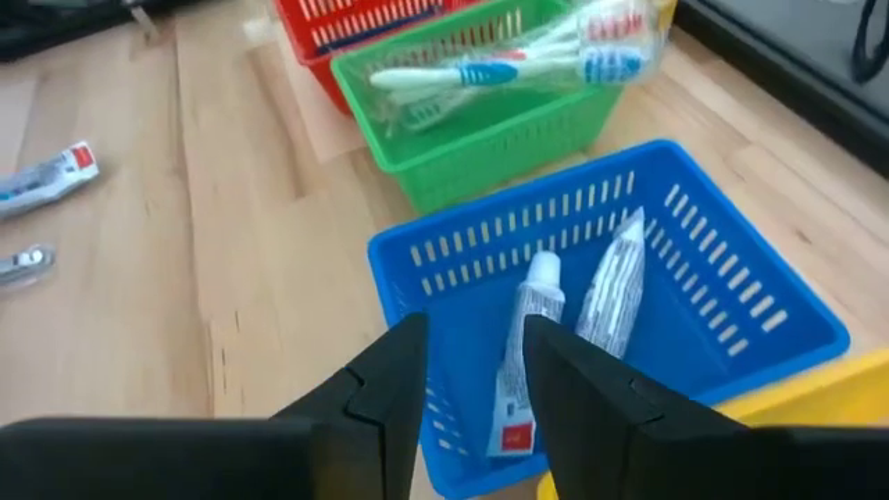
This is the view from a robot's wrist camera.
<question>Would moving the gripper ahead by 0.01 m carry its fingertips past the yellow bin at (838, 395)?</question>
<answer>No.</answer>
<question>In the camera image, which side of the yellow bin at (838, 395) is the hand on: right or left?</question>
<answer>Left.</answer>
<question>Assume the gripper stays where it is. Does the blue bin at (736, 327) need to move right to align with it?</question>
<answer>No.</answer>
